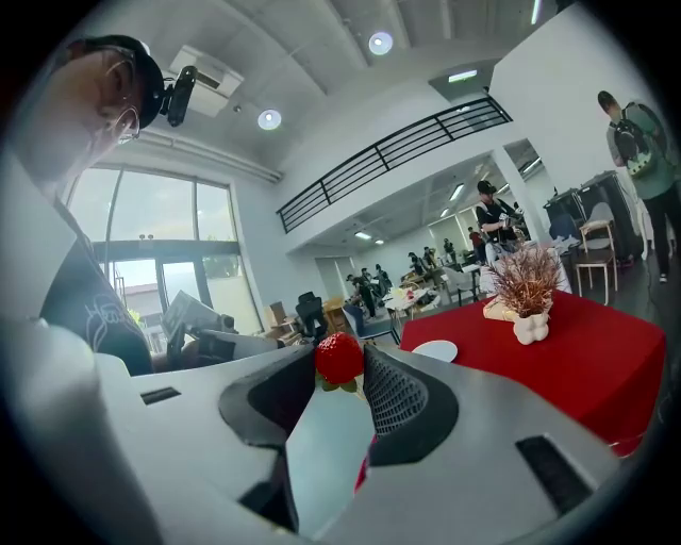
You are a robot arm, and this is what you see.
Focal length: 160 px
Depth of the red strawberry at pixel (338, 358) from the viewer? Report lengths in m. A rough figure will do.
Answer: roughly 0.10 meters
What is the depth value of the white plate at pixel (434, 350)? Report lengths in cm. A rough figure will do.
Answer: roughly 46 centimeters
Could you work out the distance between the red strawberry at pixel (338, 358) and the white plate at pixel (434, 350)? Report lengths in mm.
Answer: roughly 530 millimeters
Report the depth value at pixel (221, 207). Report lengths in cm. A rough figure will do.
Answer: roughly 320 centimeters
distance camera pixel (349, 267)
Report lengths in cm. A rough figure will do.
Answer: roughly 675 centimeters
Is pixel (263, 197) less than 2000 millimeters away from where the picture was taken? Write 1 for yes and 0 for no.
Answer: 0
